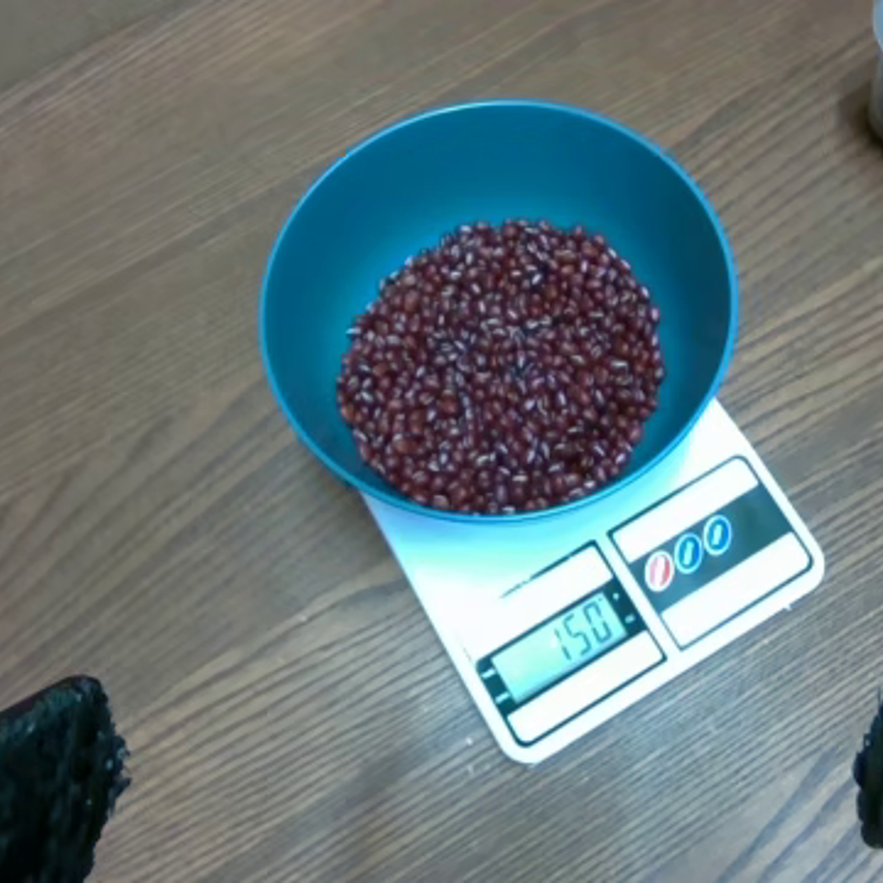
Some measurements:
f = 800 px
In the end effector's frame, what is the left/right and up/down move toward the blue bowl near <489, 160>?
0.7 cm to the left, 3.3 cm up
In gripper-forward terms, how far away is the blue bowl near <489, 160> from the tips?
27.4 cm
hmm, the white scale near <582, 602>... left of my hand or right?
right
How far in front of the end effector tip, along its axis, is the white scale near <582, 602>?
19.0 cm
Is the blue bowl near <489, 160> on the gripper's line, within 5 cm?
yep
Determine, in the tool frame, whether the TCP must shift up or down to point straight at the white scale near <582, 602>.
down
